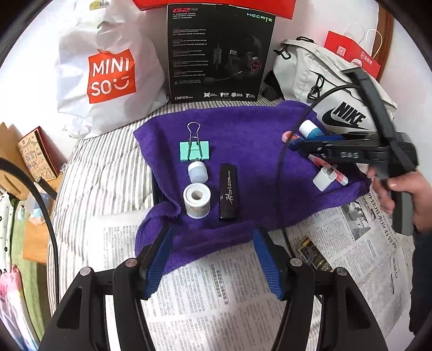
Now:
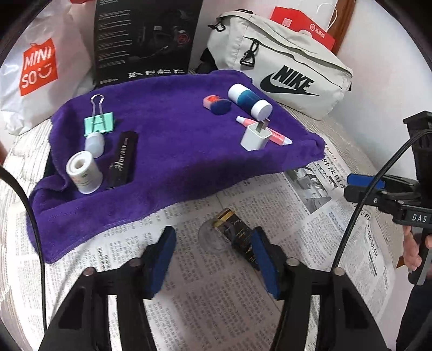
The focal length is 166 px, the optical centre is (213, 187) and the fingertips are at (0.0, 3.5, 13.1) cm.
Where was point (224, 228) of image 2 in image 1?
[305, 251]
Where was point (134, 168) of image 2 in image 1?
[240, 200]
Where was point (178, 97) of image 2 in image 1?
[258, 129]
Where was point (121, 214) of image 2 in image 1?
[236, 241]
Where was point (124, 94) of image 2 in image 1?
[210, 120]
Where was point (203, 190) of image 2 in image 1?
[291, 221]
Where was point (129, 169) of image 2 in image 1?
[237, 202]
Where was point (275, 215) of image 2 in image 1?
[333, 241]
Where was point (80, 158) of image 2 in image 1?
[195, 189]
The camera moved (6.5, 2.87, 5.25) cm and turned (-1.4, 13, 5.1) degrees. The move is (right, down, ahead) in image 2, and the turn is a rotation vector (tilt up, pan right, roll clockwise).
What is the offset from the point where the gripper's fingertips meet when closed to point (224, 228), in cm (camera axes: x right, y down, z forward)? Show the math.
Same point in image 1: (305, 251)
Lens distortion: too large to triangulate
Depth: about 13.5 cm
Right of the camera = (x - centre x) * depth / focal length = (224 - 213) * 13.5 / 166 = 0.9 cm
Down from the camera = (y - centre y) * depth / focal length = (228 - 187) * 13.5 / 166 = 3.3 cm
Offset = (right, down, depth) - fingertips = (0.9, 3.3, 13.5) - (0.0, 3.5, 13.1) = (0.9, -0.2, 0.4) cm
Between the fingers? yes
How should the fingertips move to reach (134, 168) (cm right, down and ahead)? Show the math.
Same point in image 1: (240, 200)
Lens distortion: too large to triangulate
Depth: about 15.3 cm
Right of the camera: about -7.9 cm
Down from the camera: about -1.9 cm
Offset = (right, down, depth) - fingertips = (-7.9, -1.9, 15.3) - (0.0, 3.5, 13.1) = (-7.9, -5.4, 2.2) cm
Between the fingers? no
